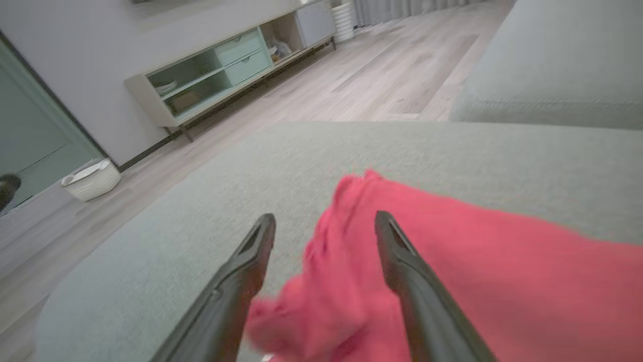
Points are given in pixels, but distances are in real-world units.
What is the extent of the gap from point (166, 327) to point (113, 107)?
217.2cm

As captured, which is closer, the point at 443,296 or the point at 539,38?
the point at 443,296

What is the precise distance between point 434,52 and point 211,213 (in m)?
1.949

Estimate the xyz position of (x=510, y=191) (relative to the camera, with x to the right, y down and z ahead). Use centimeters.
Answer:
(13.9, -0.8, 18.1)

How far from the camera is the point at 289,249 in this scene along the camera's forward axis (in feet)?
0.682

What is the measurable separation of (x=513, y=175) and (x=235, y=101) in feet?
8.239

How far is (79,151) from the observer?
1763mm

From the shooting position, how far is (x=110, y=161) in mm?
1781

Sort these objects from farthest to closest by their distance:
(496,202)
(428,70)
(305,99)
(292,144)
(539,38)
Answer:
(305,99) > (428,70) > (539,38) > (292,144) > (496,202)

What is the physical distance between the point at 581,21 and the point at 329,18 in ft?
8.589

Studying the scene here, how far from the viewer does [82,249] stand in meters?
1.170

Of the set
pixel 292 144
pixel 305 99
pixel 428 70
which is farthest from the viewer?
pixel 305 99

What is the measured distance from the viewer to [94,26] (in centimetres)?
151.2

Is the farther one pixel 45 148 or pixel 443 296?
pixel 45 148

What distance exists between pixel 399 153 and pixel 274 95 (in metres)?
2.044

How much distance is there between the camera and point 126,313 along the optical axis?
22.4cm

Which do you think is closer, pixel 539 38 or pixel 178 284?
pixel 178 284

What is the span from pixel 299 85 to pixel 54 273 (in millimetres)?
1921

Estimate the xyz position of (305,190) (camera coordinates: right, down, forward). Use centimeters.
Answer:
(-1.8, -1.2, 26.5)

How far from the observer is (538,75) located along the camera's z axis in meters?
0.360

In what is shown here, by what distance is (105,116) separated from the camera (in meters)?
1.692

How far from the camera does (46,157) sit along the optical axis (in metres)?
1.643

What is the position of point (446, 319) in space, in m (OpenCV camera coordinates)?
(0.031, 0.029, 0.061)
